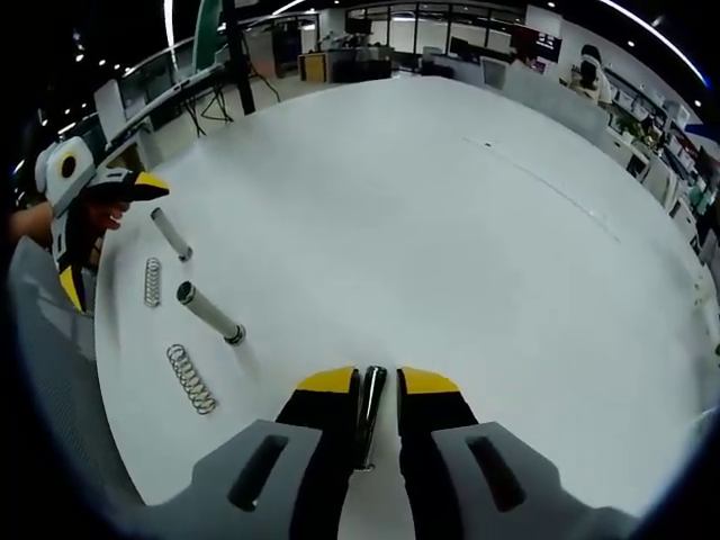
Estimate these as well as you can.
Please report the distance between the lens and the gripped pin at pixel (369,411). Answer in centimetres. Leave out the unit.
10.7
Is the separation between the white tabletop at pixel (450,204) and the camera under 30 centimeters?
yes
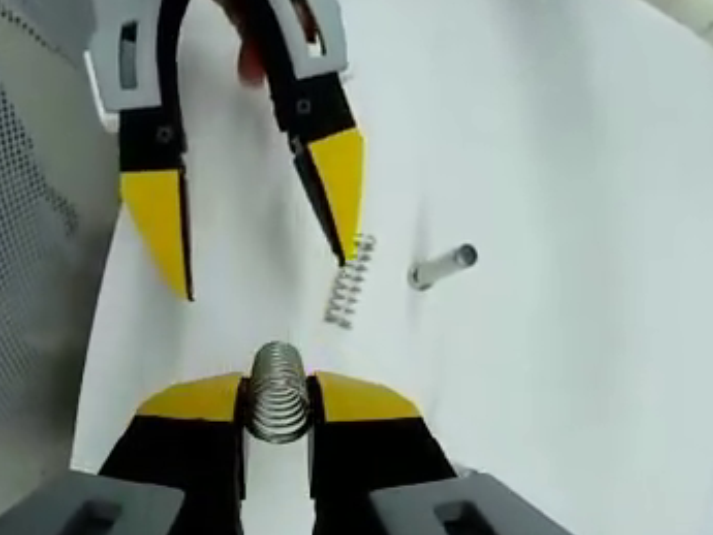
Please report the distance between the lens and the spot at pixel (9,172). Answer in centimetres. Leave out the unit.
17.8
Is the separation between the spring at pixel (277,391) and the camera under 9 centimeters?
no
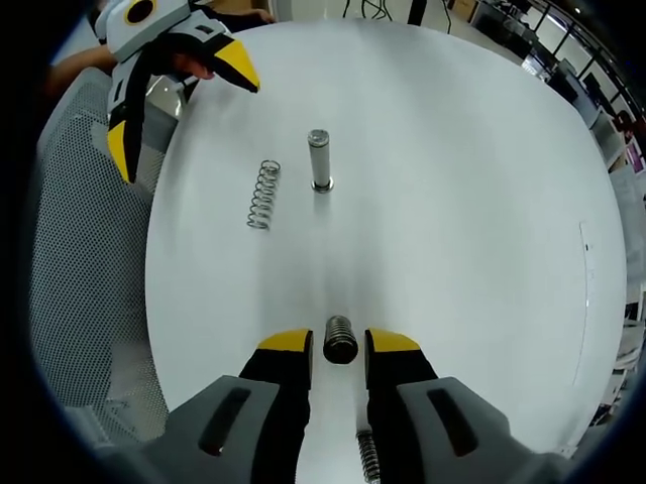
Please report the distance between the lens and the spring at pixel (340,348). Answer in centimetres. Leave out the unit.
10.0
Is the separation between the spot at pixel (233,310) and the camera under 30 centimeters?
yes
